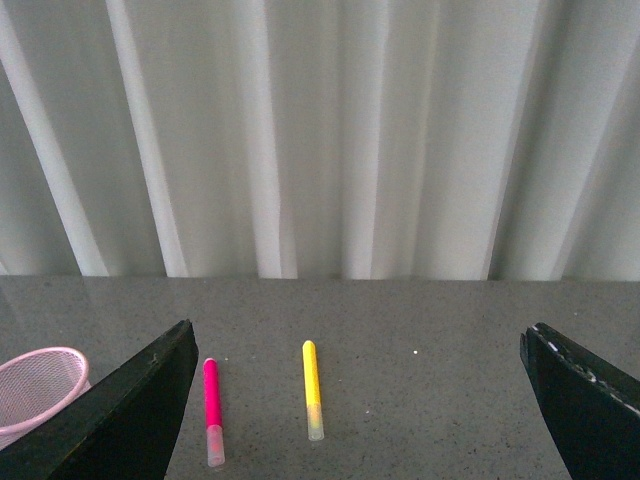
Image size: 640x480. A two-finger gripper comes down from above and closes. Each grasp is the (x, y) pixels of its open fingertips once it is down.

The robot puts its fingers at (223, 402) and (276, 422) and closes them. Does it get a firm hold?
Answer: No

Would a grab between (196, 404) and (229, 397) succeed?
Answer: Yes

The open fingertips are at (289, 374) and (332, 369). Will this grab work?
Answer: Yes

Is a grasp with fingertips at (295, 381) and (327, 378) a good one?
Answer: Yes

